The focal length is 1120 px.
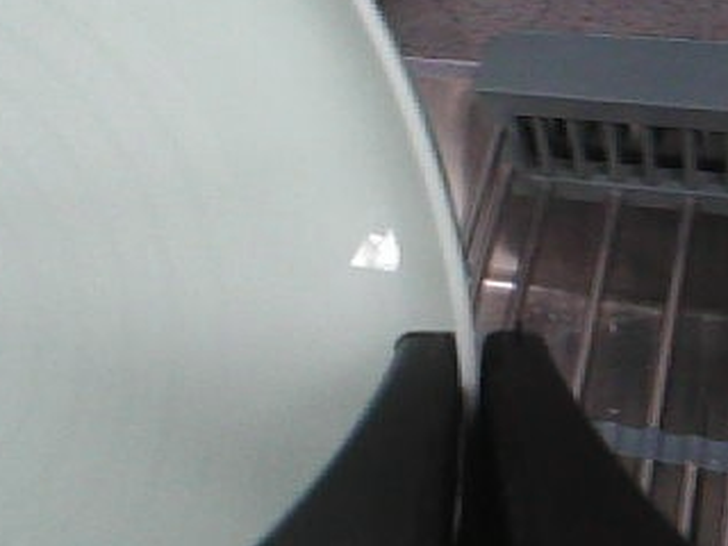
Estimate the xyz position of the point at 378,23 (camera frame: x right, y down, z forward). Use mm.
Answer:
(1, -26, 117)

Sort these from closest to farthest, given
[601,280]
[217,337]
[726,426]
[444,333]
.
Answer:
[444,333] → [217,337] → [726,426] → [601,280]

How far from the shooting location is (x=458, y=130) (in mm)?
535

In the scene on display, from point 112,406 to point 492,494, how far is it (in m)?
0.065

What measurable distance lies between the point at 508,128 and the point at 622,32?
0.068 m

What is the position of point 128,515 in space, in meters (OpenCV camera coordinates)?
(-0.028, 0.029, 0.147)

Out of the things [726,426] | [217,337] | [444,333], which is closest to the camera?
[444,333]

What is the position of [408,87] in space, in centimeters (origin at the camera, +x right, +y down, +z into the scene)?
(0.5, -2.0, 11.8)

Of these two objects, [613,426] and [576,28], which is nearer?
[613,426]

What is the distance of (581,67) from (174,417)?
0.380m

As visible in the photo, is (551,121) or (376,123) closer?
(376,123)

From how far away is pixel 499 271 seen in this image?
511 millimetres

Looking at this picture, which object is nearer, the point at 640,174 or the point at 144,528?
the point at 144,528

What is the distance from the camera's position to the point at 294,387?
0.450ft

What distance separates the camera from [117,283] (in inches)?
5.66

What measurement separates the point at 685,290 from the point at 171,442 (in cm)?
38.1

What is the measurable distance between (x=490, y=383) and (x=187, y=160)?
0.171 ft

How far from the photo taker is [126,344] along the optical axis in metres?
0.145

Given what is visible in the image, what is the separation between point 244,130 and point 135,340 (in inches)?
1.18

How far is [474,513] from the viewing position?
0.365ft

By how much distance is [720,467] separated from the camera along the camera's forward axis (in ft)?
1.444

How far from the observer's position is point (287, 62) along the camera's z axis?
0.131m

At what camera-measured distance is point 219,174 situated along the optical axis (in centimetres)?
13.6
